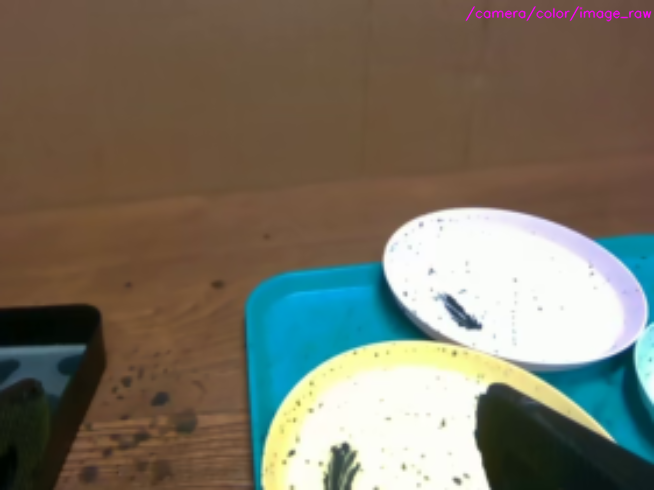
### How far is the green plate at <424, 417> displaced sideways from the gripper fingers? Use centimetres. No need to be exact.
10 centimetres to the right

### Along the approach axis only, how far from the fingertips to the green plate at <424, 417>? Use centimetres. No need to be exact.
13 centimetres

